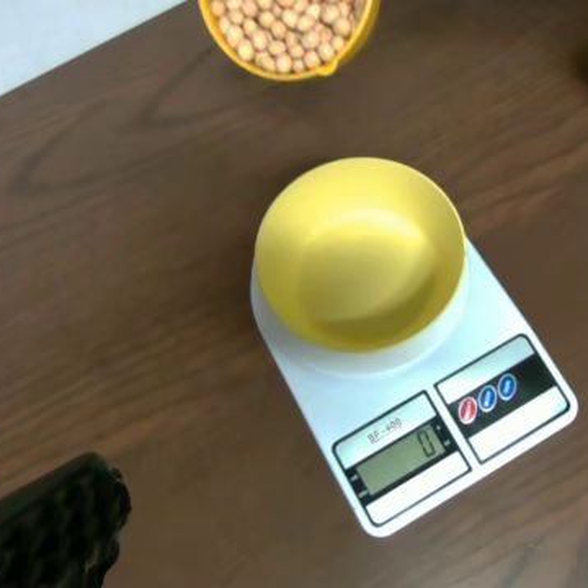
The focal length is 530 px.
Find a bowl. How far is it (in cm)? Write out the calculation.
Pixel: (360, 253)
Edges: (291, 184), (430, 324)
Apparent span = √((430 - 291)² + (324 - 184)²) = 197 px
Actual span ≈ 11.7 cm
Distance from the camera = focal length × actual span / apparent span = 530 × 11.7 / 197 = 31.5 cm
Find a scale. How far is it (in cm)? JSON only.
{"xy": [498, 353], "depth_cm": 33.6}
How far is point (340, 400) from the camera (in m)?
0.33
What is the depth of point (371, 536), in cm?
32.4
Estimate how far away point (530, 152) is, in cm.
41.0
